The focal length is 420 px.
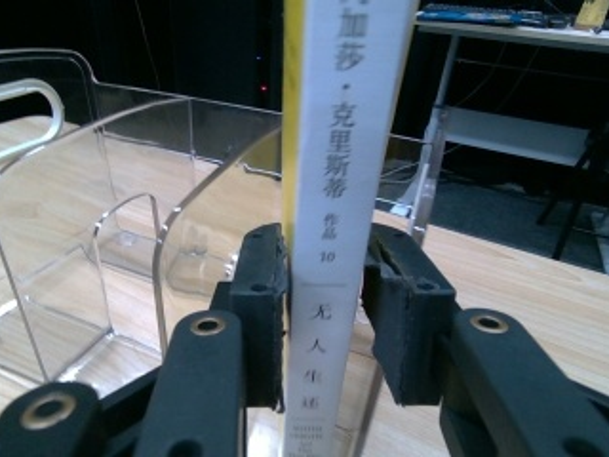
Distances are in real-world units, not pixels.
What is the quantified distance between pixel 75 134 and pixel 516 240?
1.666 meters

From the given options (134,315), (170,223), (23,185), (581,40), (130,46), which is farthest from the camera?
(130,46)

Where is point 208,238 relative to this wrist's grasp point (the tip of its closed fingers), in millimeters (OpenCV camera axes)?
(-47, -2, 65)

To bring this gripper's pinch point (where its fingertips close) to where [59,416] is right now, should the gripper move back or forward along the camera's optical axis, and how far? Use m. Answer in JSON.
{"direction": "back", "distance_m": 0.061}

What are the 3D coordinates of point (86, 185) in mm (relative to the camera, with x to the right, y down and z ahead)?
(-118, -23, 219)

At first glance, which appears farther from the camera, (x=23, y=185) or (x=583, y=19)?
(x=583, y=19)

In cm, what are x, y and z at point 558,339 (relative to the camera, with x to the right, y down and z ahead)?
(17.1, 7.5, 28.3)

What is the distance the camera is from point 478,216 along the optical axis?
1729 millimetres

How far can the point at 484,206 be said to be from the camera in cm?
179.6

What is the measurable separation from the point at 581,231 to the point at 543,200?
0.272 meters

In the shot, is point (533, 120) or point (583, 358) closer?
point (583, 358)

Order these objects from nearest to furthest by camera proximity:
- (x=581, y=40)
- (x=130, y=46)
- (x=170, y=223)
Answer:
(x=170, y=223) < (x=581, y=40) < (x=130, y=46)

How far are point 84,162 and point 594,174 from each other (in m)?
1.438

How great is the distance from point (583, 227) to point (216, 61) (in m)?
1.539

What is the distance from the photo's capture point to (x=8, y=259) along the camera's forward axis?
179 mm

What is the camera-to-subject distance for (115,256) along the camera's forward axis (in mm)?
317

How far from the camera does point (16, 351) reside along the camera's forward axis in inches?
9.28

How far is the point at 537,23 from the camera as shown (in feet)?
4.035

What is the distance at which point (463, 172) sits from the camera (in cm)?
199.3

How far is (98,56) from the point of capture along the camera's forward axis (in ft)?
4.325

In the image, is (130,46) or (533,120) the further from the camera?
(533,120)

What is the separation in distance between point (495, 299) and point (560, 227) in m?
1.643

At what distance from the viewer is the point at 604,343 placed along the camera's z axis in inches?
11.14

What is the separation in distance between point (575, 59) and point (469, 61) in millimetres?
360

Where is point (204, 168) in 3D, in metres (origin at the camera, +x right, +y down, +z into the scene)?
(-0.071, -0.042, 0.289)

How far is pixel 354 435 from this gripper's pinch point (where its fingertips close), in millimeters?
134

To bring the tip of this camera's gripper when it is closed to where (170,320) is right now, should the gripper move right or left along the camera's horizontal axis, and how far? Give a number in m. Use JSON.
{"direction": "left", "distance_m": 0.055}
